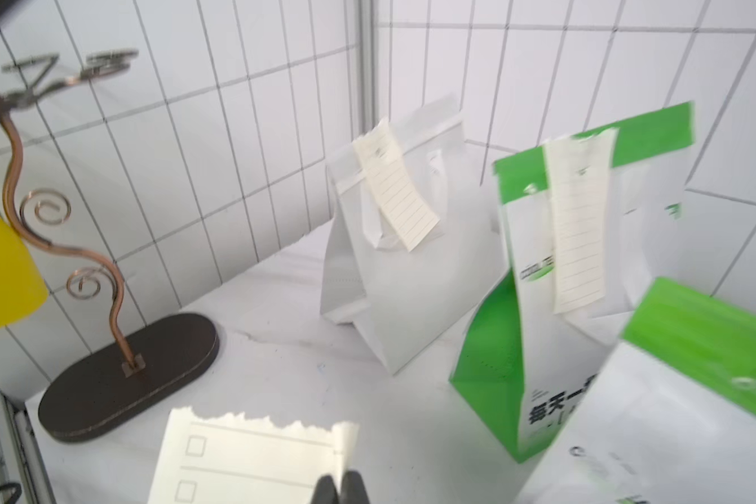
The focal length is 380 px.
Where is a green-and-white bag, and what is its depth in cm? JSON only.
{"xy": [531, 358], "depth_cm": 31.8}
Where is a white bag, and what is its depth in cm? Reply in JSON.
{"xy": [392, 290], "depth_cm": 43.4}
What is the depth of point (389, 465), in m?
0.381
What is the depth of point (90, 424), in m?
0.428
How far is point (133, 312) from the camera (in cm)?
58.8
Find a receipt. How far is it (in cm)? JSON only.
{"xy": [576, 159], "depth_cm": 30.0}
